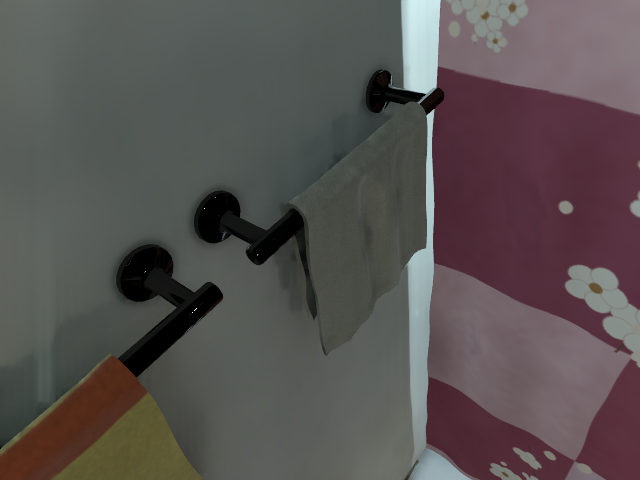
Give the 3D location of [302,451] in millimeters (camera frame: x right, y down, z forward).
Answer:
(-27, 328, 741)

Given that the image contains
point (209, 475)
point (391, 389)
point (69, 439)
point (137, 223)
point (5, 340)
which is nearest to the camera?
point (69, 439)

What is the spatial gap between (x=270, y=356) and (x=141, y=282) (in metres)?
0.244

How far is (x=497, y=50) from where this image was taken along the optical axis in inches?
20.19

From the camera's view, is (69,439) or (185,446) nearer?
(69,439)

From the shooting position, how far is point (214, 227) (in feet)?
1.341

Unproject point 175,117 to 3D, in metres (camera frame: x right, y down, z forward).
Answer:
(-0.107, -0.091, 0.355)

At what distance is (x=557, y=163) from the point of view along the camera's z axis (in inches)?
21.28

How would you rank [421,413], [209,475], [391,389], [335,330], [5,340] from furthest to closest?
[421,413]
[391,389]
[209,475]
[335,330]
[5,340]

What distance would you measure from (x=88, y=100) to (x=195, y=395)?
310 millimetres

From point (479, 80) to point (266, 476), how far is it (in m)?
0.592

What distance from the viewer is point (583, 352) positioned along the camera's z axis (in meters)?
0.698

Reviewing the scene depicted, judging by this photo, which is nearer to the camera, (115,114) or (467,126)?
(115,114)

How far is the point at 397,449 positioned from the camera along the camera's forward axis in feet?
3.841

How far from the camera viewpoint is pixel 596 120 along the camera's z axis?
488mm

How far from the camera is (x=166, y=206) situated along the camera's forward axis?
377 millimetres

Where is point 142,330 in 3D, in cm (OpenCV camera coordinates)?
(-15.0, 7.6, 40.3)

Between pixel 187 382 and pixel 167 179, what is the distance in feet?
0.702

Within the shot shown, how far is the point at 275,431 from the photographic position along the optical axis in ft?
2.133

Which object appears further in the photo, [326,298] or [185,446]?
[185,446]

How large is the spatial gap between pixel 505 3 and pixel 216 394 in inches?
19.77

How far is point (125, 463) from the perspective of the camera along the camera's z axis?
32.5cm

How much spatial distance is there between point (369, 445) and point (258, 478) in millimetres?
391
